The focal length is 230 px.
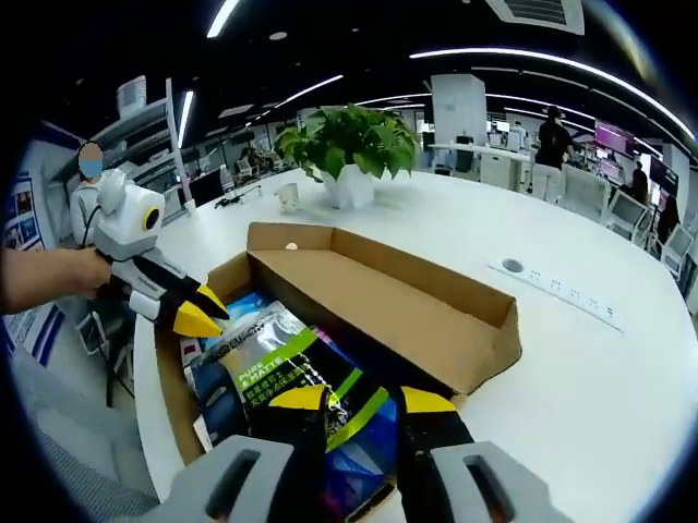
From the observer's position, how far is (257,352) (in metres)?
0.169

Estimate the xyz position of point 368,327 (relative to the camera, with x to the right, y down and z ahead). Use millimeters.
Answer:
(6, 33, 160)

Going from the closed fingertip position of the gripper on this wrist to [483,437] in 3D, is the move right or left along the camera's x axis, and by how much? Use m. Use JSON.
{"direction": "right", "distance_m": 0.097}

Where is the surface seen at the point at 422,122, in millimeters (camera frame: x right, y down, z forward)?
(1602, -4012, 4707)

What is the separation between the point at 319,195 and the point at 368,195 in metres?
0.251

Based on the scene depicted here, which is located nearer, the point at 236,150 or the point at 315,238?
the point at 315,238

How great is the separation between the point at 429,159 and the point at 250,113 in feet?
15.668

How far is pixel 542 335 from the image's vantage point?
0.216 meters

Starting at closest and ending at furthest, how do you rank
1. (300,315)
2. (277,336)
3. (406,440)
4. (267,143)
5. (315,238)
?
(406,440) < (277,336) < (300,315) < (315,238) < (267,143)

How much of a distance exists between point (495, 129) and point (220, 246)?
20.726ft

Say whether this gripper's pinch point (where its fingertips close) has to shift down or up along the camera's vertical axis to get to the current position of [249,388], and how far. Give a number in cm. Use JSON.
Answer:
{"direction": "down", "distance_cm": 2.3}

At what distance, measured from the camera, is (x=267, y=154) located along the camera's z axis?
479.1 cm

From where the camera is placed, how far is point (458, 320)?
21.8cm

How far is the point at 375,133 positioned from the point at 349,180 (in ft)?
0.482

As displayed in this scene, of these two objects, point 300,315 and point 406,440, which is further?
point 300,315

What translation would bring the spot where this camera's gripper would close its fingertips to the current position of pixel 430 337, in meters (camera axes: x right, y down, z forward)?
(0.044, -0.011, 0.042)

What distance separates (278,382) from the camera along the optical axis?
0.142 meters

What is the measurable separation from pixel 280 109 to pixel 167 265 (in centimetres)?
695.1

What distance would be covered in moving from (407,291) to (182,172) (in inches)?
80.85

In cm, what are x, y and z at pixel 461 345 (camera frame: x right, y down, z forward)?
(8.1, 5.2, 16.6)

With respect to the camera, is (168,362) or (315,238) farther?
(315,238)

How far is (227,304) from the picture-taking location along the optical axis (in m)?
0.273

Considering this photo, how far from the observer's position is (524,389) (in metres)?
0.170

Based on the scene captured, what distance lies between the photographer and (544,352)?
0.644ft

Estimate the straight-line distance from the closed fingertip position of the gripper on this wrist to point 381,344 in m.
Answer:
0.022

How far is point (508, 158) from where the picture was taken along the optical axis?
6.855ft

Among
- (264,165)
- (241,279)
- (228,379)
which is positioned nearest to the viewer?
(228,379)
